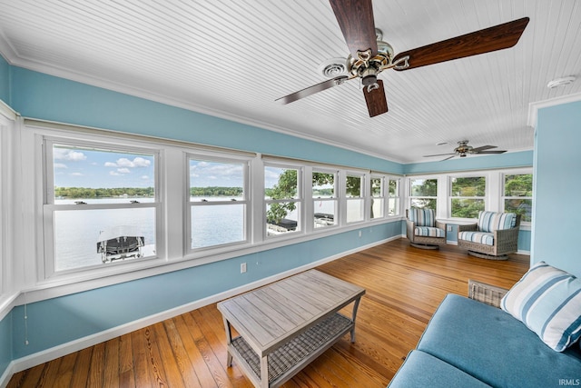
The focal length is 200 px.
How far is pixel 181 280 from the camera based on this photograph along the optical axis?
2.33 metres

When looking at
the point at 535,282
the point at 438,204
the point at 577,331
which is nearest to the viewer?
the point at 577,331

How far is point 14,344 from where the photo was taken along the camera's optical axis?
1.57 m

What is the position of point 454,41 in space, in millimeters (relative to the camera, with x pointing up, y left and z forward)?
(752, -807, 1008)

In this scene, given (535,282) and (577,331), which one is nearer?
(577,331)

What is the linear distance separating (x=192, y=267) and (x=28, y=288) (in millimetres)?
1217

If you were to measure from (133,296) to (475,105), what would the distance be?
427 cm

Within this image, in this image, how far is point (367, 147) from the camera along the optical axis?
4617 mm

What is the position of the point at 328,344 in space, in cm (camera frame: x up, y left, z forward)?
(-122, -30, 165)

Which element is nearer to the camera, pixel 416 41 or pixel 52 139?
pixel 416 41

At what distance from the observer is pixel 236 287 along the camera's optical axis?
275 cm

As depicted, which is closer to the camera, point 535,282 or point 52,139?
point 535,282

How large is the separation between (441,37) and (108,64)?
2471 millimetres

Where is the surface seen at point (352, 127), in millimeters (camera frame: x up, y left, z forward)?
(1046, -982, 3229)

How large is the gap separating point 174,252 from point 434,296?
332 cm

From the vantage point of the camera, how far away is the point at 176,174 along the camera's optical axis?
2.28m

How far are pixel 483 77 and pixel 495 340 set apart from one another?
2.04m

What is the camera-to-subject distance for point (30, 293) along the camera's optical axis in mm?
1613

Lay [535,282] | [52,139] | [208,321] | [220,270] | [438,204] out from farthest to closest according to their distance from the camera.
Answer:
[438,204] > [220,270] > [208,321] > [52,139] > [535,282]

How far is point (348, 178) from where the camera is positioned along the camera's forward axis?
4.65 m

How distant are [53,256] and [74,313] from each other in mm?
536

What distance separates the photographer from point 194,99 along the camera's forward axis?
2248 mm

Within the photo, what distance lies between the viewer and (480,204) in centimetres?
521
